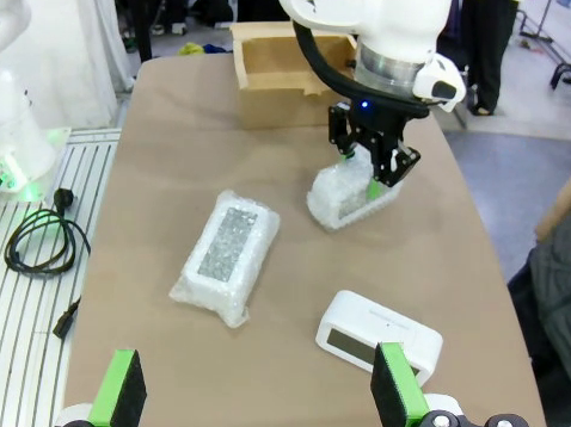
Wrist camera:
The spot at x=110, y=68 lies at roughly 210 cm from the camera.
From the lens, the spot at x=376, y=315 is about 46 cm away.
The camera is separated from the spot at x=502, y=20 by 196 cm.
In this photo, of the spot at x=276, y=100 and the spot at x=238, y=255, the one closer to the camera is the spot at x=238, y=255.
